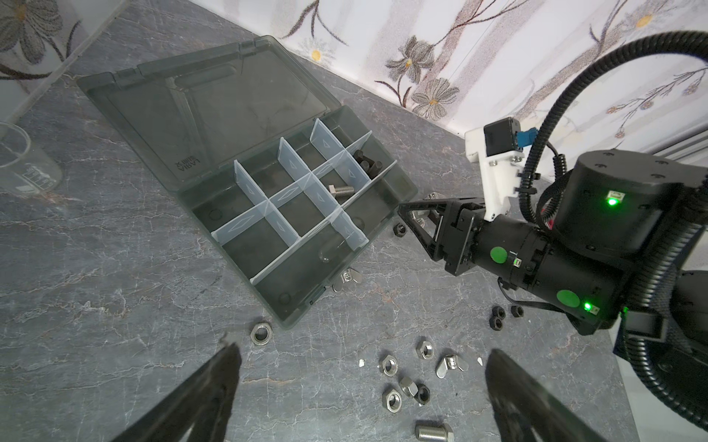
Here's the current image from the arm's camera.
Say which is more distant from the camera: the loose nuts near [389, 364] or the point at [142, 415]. The loose nuts near [389, 364]
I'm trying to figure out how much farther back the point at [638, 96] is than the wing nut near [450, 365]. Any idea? Around 16.9cm
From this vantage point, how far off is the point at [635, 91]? Around 54.4cm
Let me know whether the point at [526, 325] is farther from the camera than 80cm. No
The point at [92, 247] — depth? Around 27.3cm
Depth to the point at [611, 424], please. Around 49.2cm
